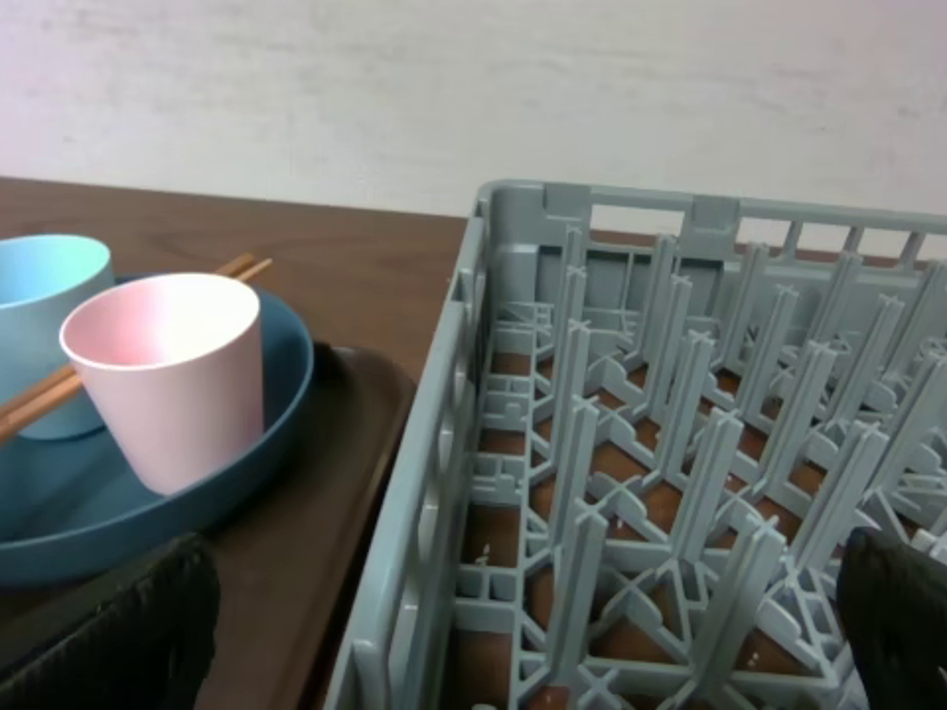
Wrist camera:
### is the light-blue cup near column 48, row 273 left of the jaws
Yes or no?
yes

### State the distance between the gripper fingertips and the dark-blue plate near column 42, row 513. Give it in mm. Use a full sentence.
The distance from the fingertips to the dark-blue plate near column 42, row 513 is 283 mm.

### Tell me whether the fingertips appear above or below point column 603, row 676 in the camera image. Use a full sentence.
In the camera image, the fingertips are above point column 603, row 676.

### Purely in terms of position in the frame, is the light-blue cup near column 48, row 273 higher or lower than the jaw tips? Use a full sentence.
In the frame, the light-blue cup near column 48, row 273 appears higher than the jaw tips.

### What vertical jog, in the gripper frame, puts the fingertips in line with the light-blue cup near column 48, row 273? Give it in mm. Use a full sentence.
The up/down move of the end effector in its own frame that lines it up with the light-blue cup near column 48, row 273 is 26 mm down.

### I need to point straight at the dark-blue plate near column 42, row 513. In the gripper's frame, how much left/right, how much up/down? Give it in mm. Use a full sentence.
The in-plane displacement from the gripper axis to the dark-blue plate near column 42, row 513 amounts to 210 mm to the left and 111 mm down.

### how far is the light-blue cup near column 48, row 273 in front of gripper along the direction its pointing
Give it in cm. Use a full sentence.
Ignoring sideways offset, the light-blue cup near column 48, row 273 is ahead of the fingertips along the tool axis by 23.4 cm.

